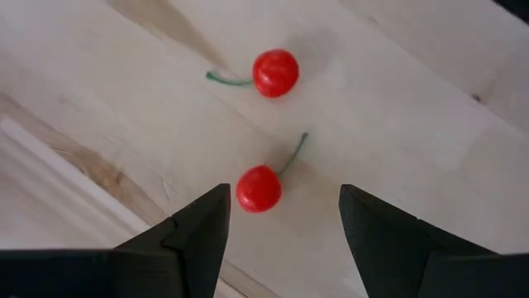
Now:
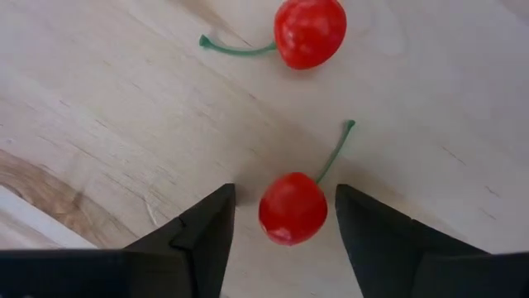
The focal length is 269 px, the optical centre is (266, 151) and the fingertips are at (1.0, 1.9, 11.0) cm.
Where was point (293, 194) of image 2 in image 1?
[258, 179]
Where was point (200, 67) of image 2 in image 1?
[205, 92]
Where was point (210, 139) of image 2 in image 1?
[210, 141]
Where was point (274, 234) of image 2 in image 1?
[245, 205]
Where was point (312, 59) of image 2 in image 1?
[277, 91]
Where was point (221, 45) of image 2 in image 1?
[220, 77]
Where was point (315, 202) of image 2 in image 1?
[274, 185]
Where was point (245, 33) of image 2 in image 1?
[236, 70]
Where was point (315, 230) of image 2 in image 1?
[273, 204]
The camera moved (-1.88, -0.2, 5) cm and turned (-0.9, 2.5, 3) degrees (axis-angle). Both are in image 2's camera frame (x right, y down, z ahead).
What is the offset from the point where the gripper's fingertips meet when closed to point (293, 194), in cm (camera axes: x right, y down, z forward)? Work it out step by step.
Match in image 1: (258, 179)
Lens distortion: small
With the camera's turn undone = (258, 179) rotated by (0.9, -2.5, -3) degrees = (248, 175)
Disparity in x = 248 − 293 = -45 px
Pixels from centre = 248 − 266 = -18 px
Depth = (focal length × move right − pixels from centre × move ahead) / disparity = (269 × (-1.88) − (-18) × 5) / (-45) = (-505.72 − (-90)) / (-45) = -415.72 / (-45) = 9.2 cm
Right of the camera = (x − centre x) × depth / focal length = (293 − 266) × 9.2 / 269 = 0.9 cm
Down from the camera = (y − centre y) × depth / focal length = (194 − 151) × 9.2 / 269 = 1.5 cm
Offset = (right, down, depth) − fingertips = (0.9, 1.5, 9.2) − (1.0, 1.9, 11.0) = (-0.1, -0.4, -1.8) cm
Is that point where the fingertips would close? yes
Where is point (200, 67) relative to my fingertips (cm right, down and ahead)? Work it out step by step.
Match in image 1: (205, 92)
Lens distortion: small
With the camera's turn undone = (205, 92) rotated by (0.9, -2.5, -3) degrees = (189, 91)
Disparity in y = 91 − 67 = 24 px
Pixels from centre = 91 − 151 = -60 px
Depth = (focal length × move down − pixels from centre × move ahead) / disparity = (269 × (-0.2) − (-60) × 5) / 24 = (-53.8 − (-300)) / 24 = 246.2 / 24 = 10.3 cm
Right of the camera = (x − centre x) × depth / focal length = (200 − 266) × 10.3 / 269 = -2.5 cm
Down from the camera = (y − centre y) × depth / focal length = (67 − 151) × 10.3 / 269 = -3.2 cm
Offset = (right, down, depth) − fingertips = (-2.5, -3.2, 10.3) − (1.0, 1.9, 11.0) = (-3.5, -5.1, -0.7) cm
Is that point where the fingertips would close? no
